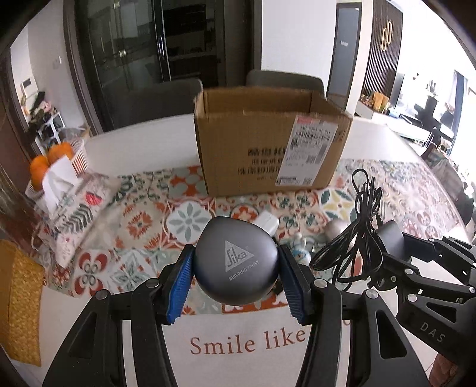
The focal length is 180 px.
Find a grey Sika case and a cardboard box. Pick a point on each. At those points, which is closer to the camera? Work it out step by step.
Grey Sika case: pixel (236, 262), depth: about 9.9 cm
Cardboard box: pixel (267, 148), depth: about 24.4 cm
Compare the depths: 9.9 < 24.4
Closer to the camera: grey Sika case
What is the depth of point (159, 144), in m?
0.456
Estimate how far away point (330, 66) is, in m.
1.059
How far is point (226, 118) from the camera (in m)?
0.204
